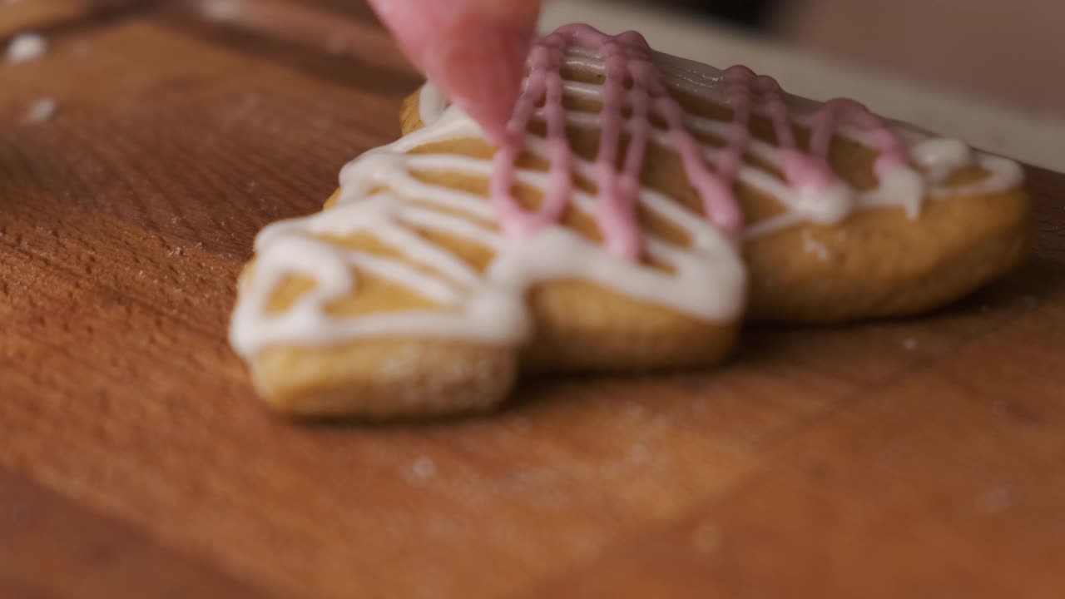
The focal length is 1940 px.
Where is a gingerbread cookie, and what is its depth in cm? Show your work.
Location: (609, 234)
Endpoints: (242, 298), (1019, 170)
Size in the image = √((1019 - 242)² + (298 - 170)²) = 787 px
Real size ≈ 8.0 cm
Depth = focal length · real size / size in the image = 1940 · 8.0 / 787 = 19.7 cm
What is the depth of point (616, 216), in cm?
19.2
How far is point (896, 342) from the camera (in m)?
0.200
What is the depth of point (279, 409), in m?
0.186
